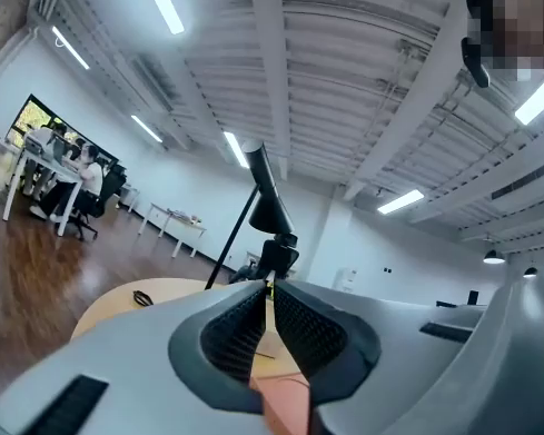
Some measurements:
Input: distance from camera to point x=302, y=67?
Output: 5.1 ft or so.
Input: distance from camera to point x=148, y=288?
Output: 1.6 ft or so.
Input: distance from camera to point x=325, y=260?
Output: 12.6 ft or so.
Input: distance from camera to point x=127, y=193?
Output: 14.4 ft or so.
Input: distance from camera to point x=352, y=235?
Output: 12.9 ft or so.
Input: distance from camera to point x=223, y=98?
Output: 8.4 ft or so.
